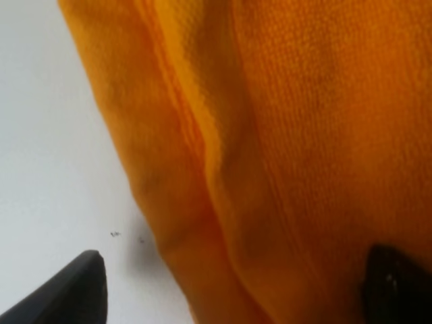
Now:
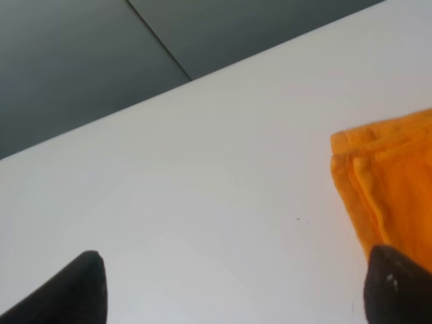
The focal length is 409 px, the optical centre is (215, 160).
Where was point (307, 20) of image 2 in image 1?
out of view
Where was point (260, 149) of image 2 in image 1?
out of view
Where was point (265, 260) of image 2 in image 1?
out of view
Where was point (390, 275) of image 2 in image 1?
on the gripper
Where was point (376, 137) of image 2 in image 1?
out of view
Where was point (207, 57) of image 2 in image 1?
out of view
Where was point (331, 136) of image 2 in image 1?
out of view
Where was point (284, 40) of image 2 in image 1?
out of view
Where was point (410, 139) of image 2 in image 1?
out of view
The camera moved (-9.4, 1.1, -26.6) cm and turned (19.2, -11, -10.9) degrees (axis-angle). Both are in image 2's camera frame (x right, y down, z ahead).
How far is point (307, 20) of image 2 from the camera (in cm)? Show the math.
Same point in image 1: out of view, so can't triangulate
Depth ~ 61.5 cm
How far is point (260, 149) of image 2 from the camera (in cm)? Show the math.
Same point in image 1: out of view, so can't triangulate
Depth ~ 43.4 cm
